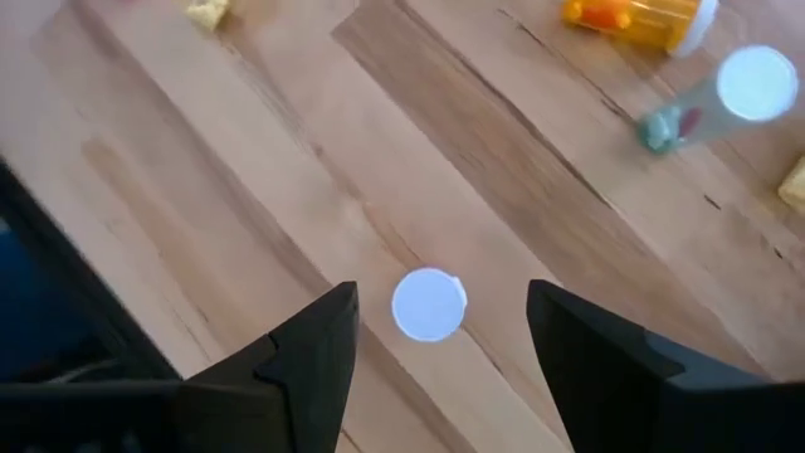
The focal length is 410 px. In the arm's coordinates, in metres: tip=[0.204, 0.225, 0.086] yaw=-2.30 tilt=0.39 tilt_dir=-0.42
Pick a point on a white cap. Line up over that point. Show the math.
White cap: at (429, 301)
Spot straight below the gripper: (452, 279)
Offset right in the picture ≈ -0.008 m
Offset up in the picture ≈ -0.008 m
Picture right, in the arm's axes = (cos(yaw), sin(yaw)) = (cos(-2.30), sin(-2.30)) = (-0.666, -0.746)
Picture up, in the arm's axes = (-sin(yaw), cos(yaw)) = (0.746, -0.666)
Move = offset right * picture right + offset up * picture up = -0.008 * (-0.666, -0.746) + (-0.008) * (0.746, -0.666) = (-0.001, 0.011) m
New position = tip + move = (0.204, 0.225) + (-0.001, 0.011) = (0.203, 0.236) m
Length of the move = sqrt((-0.001)^2 + 0.011^2) = 0.011 m
Lined up before moving (within 0.02 m)? 0.011 < 0.02, so yes
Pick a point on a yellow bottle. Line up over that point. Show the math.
Yellow bottle: at (667, 24)
Spot straight below the gripper: (452, 279)
Offset right in the picture ≈ 0.100 m
Offset up in the picture ≈ 0.115 m
Picture right, in the arm's axes = (cos(yaw), sin(yaw)) = (cos(-2.30), sin(-2.30)) = (-0.666, -0.746)
Picture up, in the arm's axes = (-sin(yaw), cos(yaw)) = (0.746, -0.666)
Move = offset right * picture right + offset up * picture up = 0.100 * (-0.666, -0.746) + 0.115 * (0.746, -0.666) = (0.019, -0.151) m
New position = tip + move = (0.204, 0.225) + (0.019, -0.151) = (0.223, 0.074) m
Length of the move = sqrt(0.019^2 + (-0.151)^2) = 0.152 m
Lined up before moving (within 0.02 m)? 0.152 >= 0.02, so no
